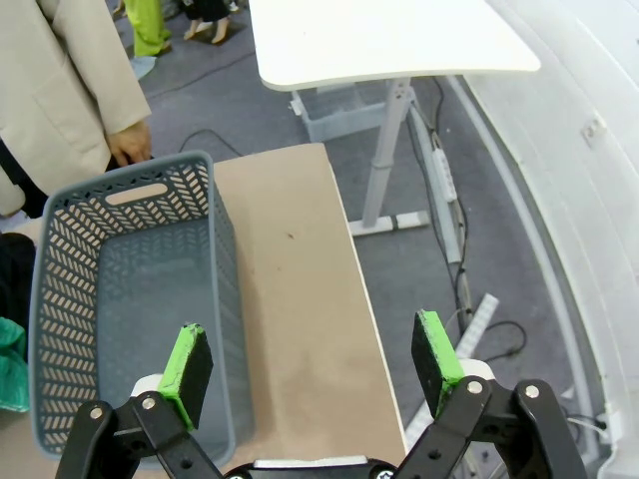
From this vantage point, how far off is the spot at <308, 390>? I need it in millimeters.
The spot at <308, 390> sits about 381 millimeters away.

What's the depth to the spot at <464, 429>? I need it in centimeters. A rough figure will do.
I'd estimate 7 centimeters.

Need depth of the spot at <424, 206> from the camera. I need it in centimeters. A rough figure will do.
Roughly 151 centimeters from the viewpoint.

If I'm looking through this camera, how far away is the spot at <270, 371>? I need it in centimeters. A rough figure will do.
The depth is 39 centimeters.

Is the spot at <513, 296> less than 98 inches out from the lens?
Yes

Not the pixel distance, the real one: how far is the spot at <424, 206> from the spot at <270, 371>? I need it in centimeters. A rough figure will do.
I get 126 centimeters.

